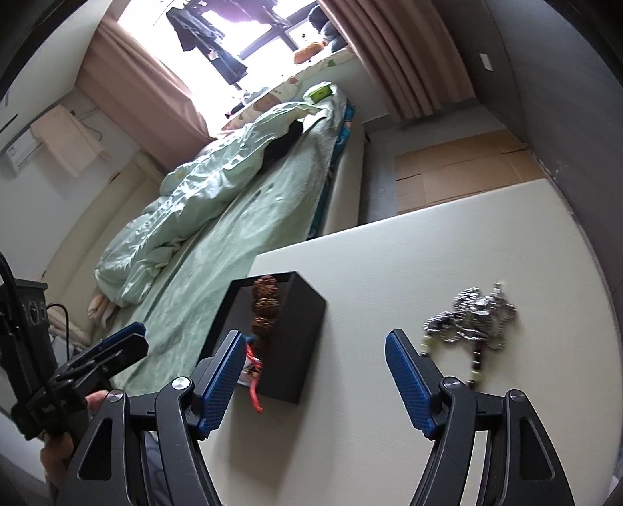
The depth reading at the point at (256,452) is 17.7 cm.
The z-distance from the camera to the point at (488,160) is 80.7 cm.
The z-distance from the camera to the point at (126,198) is 186.7 cm.
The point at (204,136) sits 166.7 cm from the camera.
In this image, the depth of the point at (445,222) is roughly 22.9 cm.
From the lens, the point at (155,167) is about 208.1 cm away.
